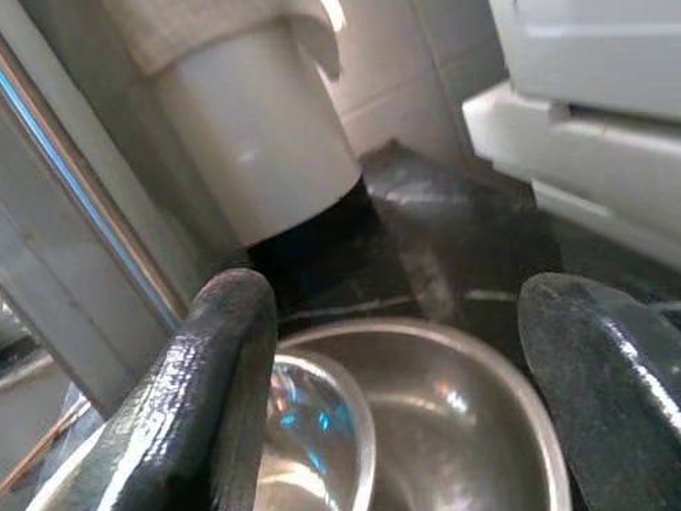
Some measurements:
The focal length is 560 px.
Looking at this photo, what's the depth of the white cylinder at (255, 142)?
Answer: 38.7 cm
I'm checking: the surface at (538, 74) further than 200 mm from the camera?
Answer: Yes
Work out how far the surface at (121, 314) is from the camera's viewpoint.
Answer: 29.2 cm
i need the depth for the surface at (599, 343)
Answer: 7.4 cm
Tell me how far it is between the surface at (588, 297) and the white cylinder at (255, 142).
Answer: 33.1 cm
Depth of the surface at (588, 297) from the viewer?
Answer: 8.3 cm
